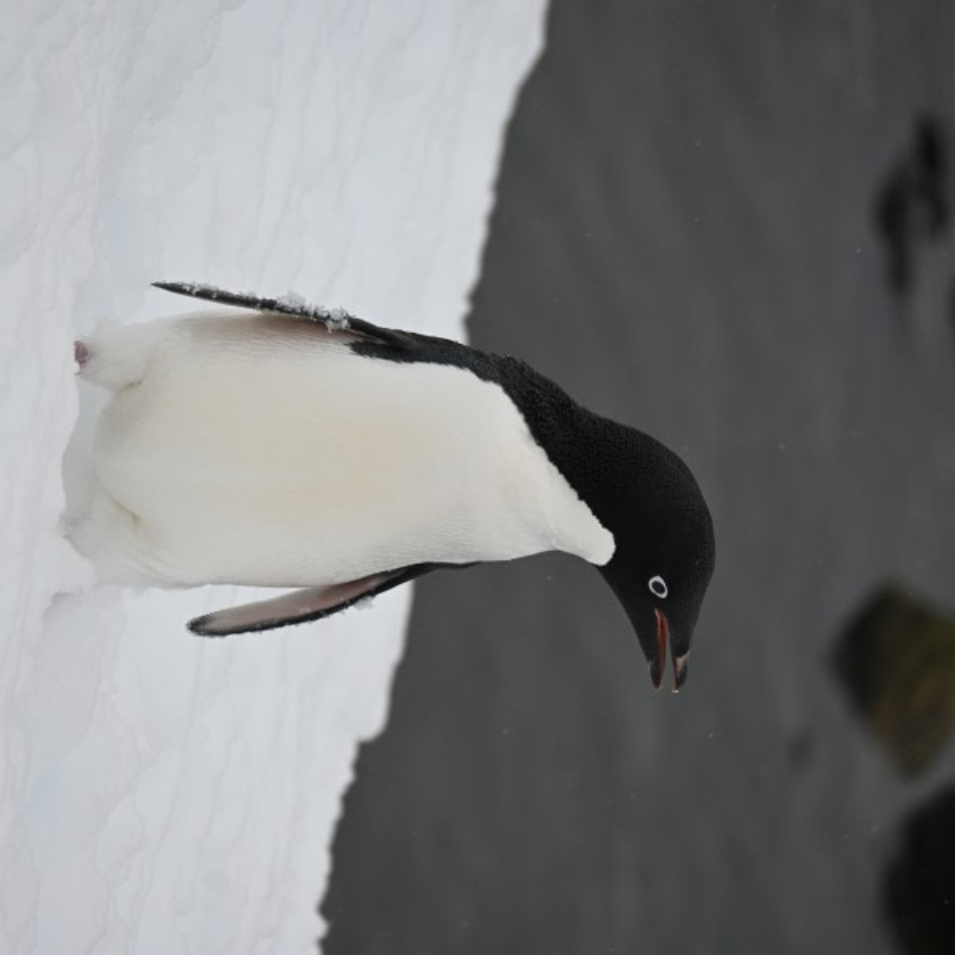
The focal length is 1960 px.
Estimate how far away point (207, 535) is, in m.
2.065
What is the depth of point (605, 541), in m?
2.064
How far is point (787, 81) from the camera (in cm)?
396.0
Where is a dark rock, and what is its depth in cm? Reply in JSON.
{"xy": [911, 672], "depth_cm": 410.4}
